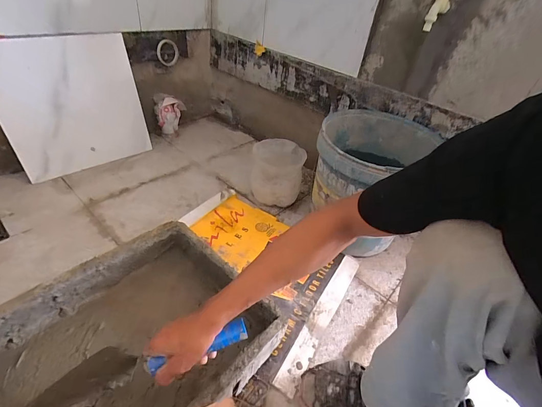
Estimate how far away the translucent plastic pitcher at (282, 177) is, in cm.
95.5
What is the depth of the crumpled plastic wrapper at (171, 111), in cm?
123.6
